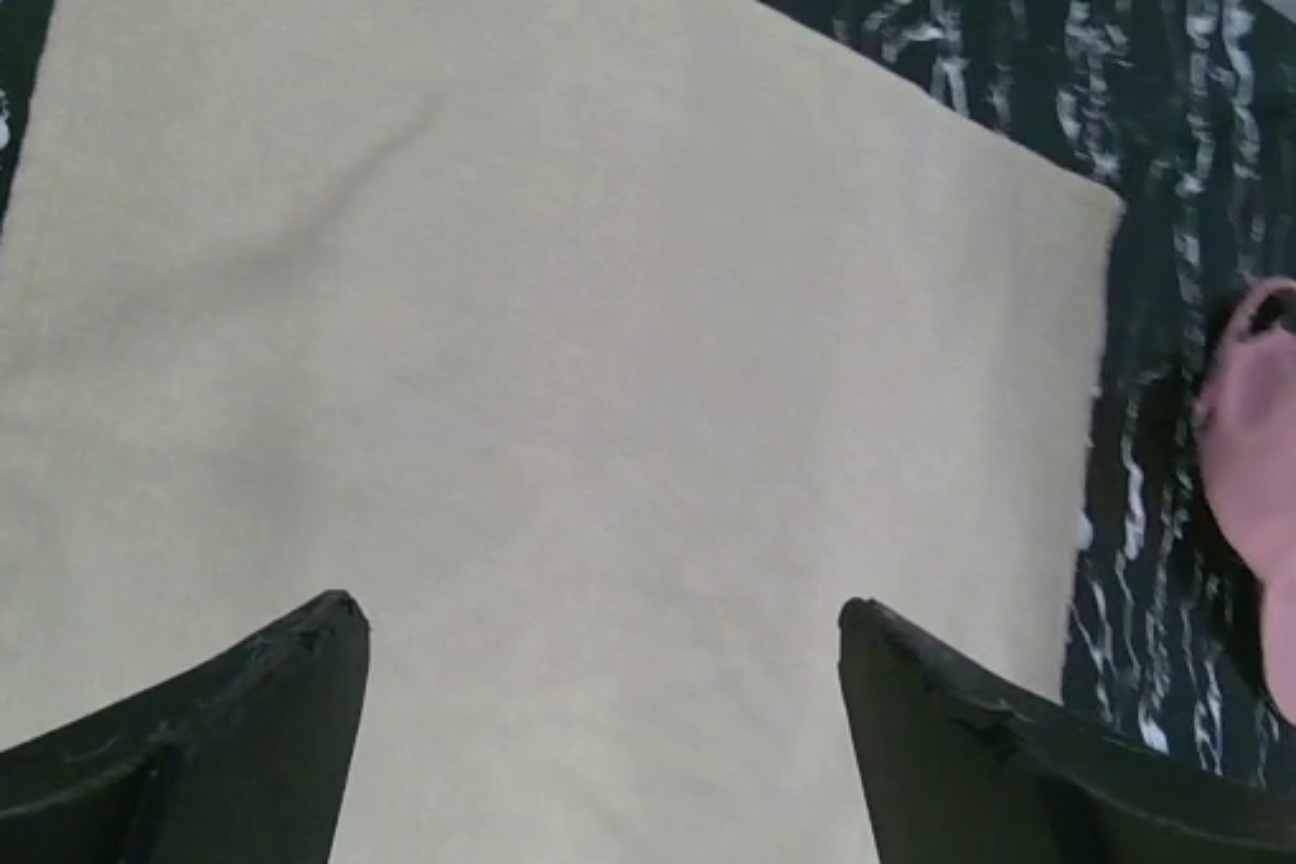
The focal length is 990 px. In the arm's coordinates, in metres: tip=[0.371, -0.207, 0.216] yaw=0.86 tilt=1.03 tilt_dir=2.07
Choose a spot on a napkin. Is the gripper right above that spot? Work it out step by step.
Napkin: at (545, 311)
Going straight down, the gripper lands at: (301, 588)
Error right in the picture: about 0.085 m
Error up in the picture: about 0.104 m
Picture right, in the arm's axes = (cos(yaw), sin(yaw)) = (cos(0.86), sin(0.86)) = (0.652, 0.758)
Picture up, in the arm's axes = (-sin(yaw), cos(yaw)) = (-0.758, 0.652)
Move = error right * picture right + error up * picture up = 0.085 * (0.652, 0.758) + 0.104 * (-0.758, 0.652) = (-0.023, 0.132) m
Goal = tip + move = (0.371, -0.207) + (-0.023, 0.132) = (0.348, -0.075) m
Distance to move = sqrt((-0.023)^2 + 0.132^2) = 0.134 m
Lined up (within 0.02 m)? 0.134 >= 0.02, so no
